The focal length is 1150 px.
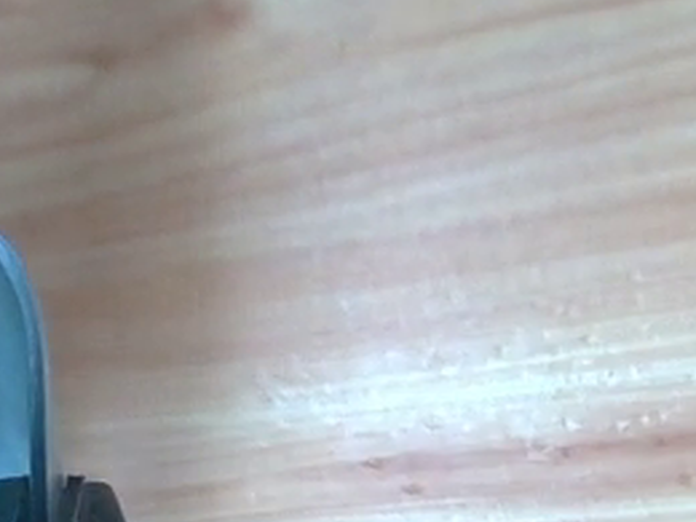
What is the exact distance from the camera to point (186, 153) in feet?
0.857

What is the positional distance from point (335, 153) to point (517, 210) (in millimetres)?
42

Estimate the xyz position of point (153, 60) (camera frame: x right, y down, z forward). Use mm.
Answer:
(-43, -44, 256)

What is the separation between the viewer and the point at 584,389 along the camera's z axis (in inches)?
11.07

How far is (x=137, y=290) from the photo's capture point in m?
0.267

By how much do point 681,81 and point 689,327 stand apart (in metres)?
0.054

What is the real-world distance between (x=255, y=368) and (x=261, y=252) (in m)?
0.028

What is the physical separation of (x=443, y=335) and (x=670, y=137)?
6.3 centimetres

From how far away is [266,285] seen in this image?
26.9cm

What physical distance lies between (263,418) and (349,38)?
8.9 cm

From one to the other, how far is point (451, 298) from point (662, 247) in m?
0.046

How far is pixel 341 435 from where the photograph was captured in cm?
27.9

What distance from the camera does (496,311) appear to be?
0.903ft

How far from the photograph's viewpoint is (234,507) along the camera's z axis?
281 mm

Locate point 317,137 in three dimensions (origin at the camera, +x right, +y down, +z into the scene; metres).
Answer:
(-0.008, -0.027, 0.263)

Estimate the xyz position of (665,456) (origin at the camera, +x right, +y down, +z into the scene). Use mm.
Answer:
(71, 46, 286)

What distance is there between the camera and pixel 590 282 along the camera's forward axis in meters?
0.275

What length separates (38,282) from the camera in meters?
0.265
